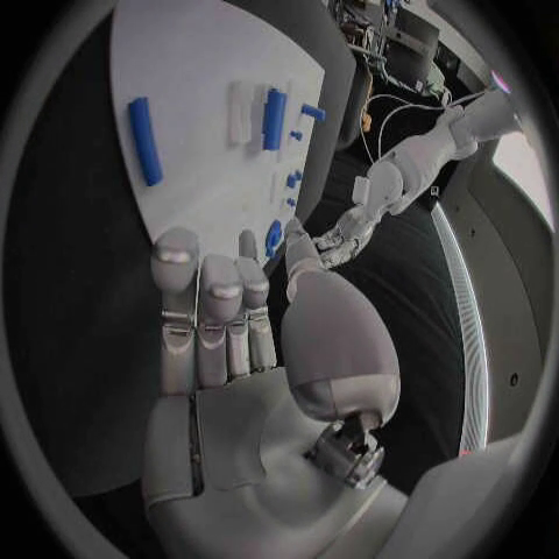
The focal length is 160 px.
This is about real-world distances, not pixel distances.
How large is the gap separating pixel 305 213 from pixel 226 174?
535mm

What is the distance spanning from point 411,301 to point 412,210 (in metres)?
1.431

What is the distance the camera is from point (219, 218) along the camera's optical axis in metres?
0.182

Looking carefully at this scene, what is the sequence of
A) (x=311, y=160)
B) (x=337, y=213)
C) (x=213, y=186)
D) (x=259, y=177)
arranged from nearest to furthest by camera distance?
(x=213, y=186) < (x=259, y=177) < (x=311, y=160) < (x=337, y=213)

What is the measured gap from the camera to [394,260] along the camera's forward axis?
3.826ft

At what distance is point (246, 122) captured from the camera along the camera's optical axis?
0.444 feet

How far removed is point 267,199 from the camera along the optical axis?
274 millimetres

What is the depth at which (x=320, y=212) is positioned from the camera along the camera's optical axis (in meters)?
1.346

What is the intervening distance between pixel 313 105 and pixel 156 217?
34.2cm

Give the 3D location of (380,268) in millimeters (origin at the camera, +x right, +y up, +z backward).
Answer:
(828, 61, -1104)

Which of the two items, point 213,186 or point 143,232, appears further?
point 213,186

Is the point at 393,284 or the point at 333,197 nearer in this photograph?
the point at 393,284

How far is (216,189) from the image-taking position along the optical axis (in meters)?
0.156

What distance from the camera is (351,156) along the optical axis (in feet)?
6.978

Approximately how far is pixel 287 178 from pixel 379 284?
1.057 meters

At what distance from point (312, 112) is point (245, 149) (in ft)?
0.474

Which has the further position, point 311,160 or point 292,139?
point 311,160

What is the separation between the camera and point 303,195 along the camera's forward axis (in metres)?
0.496

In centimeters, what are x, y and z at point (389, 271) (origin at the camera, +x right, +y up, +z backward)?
(92.3, 4.0, -109.7)

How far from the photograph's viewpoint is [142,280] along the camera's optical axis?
117 mm

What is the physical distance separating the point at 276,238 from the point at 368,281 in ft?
3.136

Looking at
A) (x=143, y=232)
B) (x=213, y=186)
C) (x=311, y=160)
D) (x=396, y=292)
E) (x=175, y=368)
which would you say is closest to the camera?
(x=175, y=368)

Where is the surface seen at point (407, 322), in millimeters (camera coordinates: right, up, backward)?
(950, -258, -901)
